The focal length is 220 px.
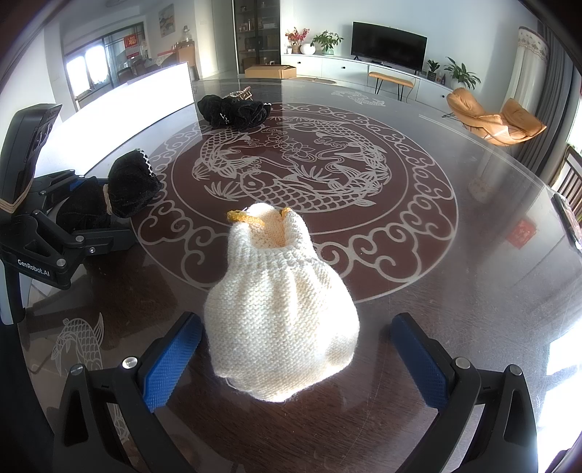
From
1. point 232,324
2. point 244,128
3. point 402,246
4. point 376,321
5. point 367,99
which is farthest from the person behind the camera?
point 367,99

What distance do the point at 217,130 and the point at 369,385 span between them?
313 mm

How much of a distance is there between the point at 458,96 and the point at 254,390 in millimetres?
2220

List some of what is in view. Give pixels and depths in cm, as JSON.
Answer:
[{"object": "cream knitted pouch", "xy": [280, 320], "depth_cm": 7.4}, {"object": "white panel", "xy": [138, 95], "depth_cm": 24.6}]

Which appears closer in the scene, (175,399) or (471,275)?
(175,399)

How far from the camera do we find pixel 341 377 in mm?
97

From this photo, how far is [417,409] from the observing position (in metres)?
0.083

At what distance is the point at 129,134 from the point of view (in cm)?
27.7

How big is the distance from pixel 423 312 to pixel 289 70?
119.84 inches

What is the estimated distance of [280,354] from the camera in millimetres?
71

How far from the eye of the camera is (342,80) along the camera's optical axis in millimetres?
2125

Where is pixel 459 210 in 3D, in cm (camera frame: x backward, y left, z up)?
(-17.0, -15.8, 3.7)

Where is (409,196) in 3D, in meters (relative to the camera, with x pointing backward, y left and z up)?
(-0.177, -0.102, 0.048)

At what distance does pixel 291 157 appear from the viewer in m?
0.208

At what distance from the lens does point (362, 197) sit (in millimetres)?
174

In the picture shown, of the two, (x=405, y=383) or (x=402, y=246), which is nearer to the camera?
(x=405, y=383)

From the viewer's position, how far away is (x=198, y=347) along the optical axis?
0.344 ft

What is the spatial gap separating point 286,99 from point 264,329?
394mm
